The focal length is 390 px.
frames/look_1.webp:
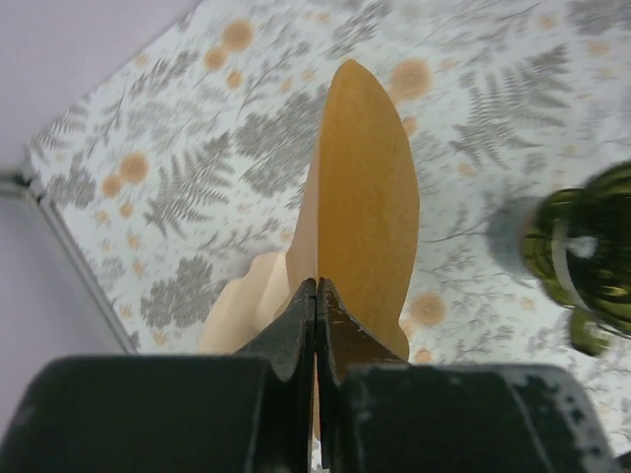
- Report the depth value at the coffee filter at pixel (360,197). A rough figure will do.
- 15 cm
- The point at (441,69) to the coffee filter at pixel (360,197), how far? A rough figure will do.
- 36 cm
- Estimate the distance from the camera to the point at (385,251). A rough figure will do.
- 16 cm
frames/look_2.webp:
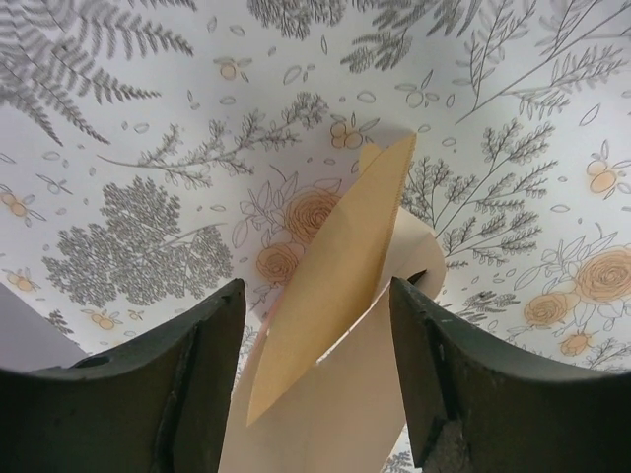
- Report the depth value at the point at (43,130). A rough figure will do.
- 21 cm
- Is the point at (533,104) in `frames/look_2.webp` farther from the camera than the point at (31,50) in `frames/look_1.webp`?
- No
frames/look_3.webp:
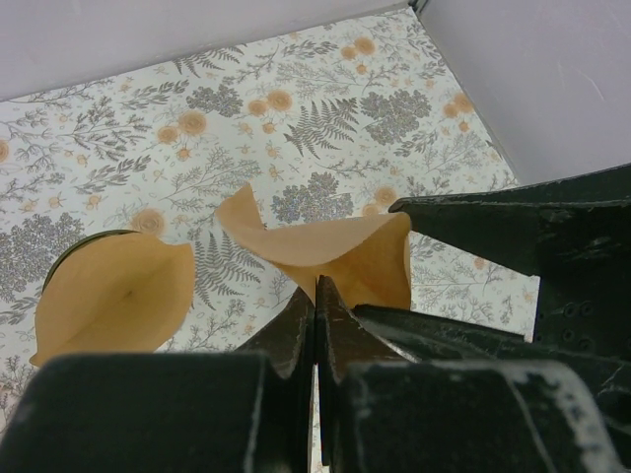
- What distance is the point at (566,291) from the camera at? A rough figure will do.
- 16 cm
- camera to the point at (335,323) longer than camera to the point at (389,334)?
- No
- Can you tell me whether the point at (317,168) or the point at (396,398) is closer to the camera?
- The point at (396,398)
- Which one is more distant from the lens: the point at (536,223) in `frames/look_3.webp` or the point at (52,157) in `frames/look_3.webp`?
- The point at (52,157) in `frames/look_3.webp`
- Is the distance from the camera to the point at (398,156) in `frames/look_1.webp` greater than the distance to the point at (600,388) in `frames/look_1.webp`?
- No
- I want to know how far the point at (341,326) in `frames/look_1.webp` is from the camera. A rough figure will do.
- 10 cm
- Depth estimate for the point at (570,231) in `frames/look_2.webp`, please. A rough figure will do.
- 22 cm
